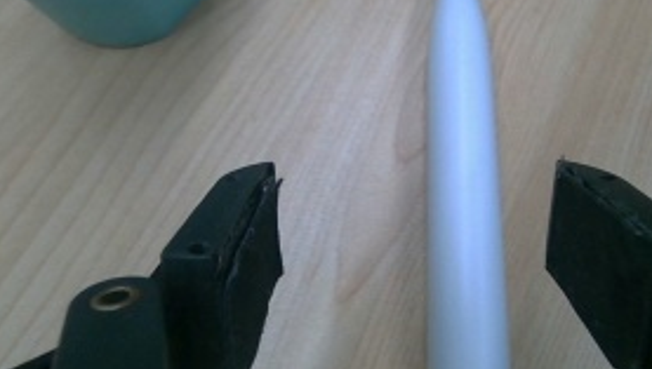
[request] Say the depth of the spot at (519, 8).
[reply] Approx. 20.7 cm.
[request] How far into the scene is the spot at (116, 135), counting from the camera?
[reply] Approx. 20.1 cm.
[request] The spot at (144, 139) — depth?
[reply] Approx. 20.0 cm.
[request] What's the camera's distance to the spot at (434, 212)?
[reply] Approx. 16.7 cm.
